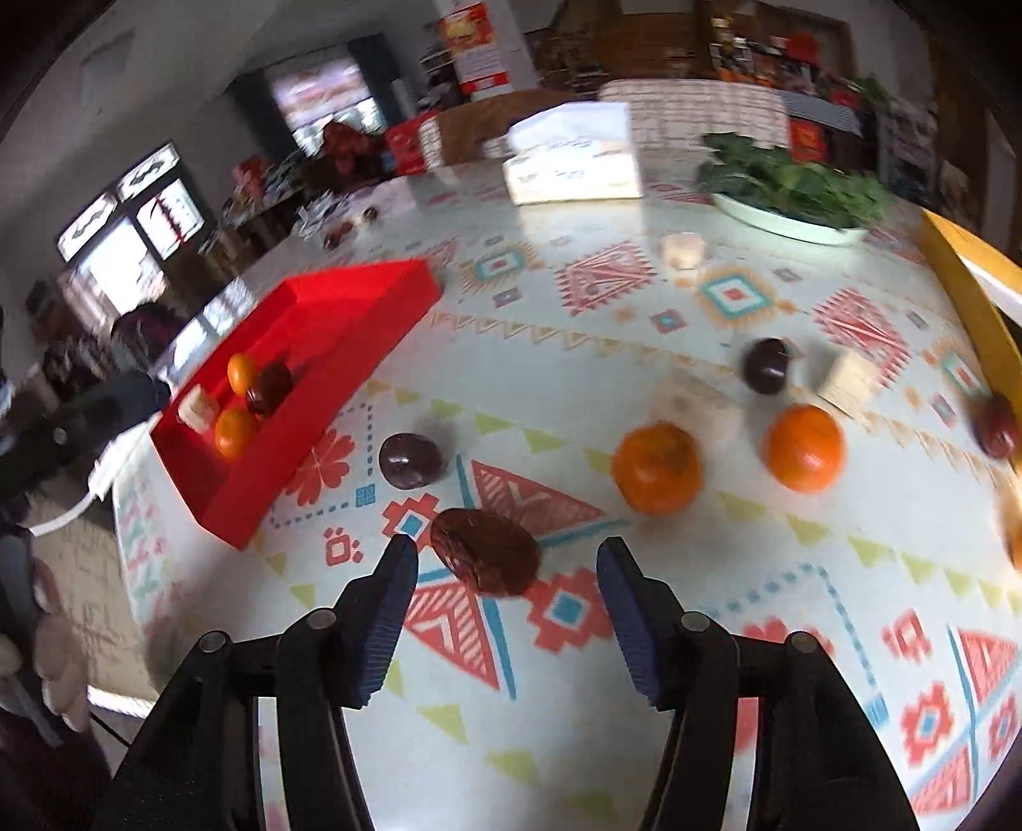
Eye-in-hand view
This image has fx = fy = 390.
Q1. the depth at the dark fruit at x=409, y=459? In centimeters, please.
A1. 16.7

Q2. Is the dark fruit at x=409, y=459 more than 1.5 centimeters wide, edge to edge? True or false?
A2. True.

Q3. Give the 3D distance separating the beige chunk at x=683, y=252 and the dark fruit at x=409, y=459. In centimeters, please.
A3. 21.8

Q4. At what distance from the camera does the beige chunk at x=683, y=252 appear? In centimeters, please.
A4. 22.3

